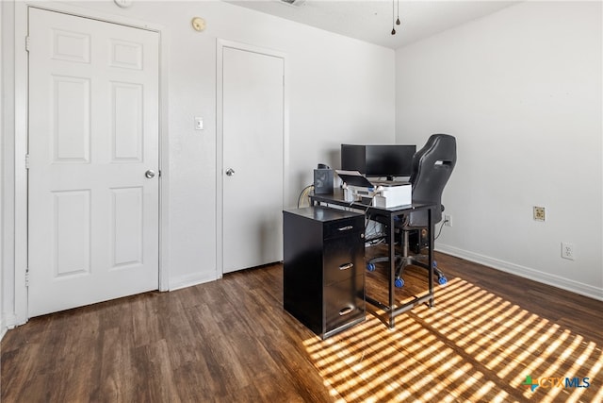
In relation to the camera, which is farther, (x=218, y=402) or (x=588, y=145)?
(x=588, y=145)

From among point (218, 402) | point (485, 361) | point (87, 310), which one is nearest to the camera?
point (218, 402)

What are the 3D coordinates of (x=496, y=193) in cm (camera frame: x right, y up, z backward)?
(184, 7, -304)

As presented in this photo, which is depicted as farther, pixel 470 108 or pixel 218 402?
pixel 470 108

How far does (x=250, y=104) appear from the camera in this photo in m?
2.91

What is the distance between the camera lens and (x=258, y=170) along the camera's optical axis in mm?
3018

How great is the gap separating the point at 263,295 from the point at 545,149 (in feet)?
8.52

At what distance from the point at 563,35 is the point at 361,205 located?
2.16 meters

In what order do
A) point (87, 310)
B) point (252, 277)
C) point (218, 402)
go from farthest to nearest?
point (252, 277), point (87, 310), point (218, 402)

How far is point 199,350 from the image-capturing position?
1.76 metres

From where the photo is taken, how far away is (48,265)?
7.07 feet

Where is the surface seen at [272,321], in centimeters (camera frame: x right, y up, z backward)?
(-18, -77, -206)

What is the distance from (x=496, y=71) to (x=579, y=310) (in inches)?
82.5

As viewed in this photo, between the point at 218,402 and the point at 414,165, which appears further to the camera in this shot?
the point at 414,165

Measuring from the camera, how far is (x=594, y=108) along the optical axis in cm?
238

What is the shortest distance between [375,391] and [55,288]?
7.08 ft

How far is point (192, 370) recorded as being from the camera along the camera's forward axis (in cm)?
159

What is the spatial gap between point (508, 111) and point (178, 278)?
322 cm

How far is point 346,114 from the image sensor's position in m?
3.62

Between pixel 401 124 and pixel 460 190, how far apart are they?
111 cm

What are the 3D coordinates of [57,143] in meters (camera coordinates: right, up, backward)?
(-1.62, 0.38, -2.14)

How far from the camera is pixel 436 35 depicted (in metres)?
3.45

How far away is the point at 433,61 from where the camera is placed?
11.5 ft
